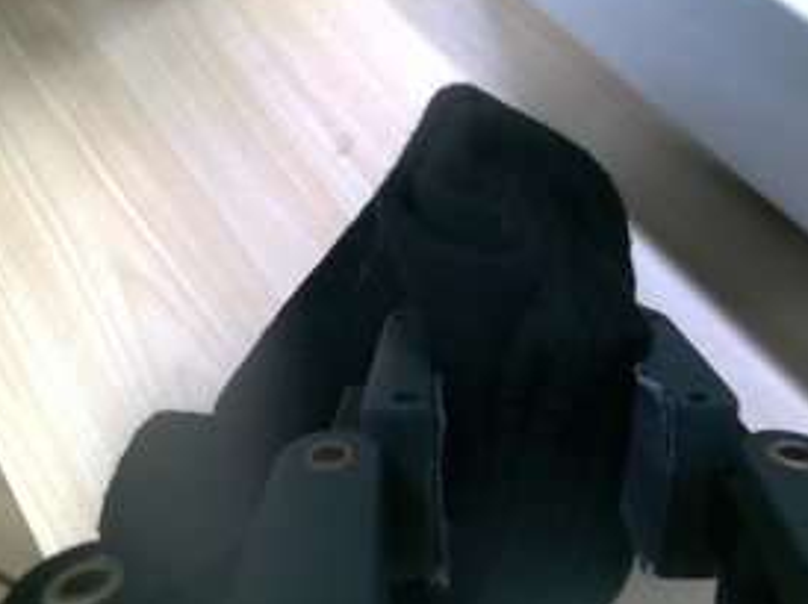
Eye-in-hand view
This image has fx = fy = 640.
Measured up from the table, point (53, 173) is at 0 millimeters.
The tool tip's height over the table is 48 millimeters.
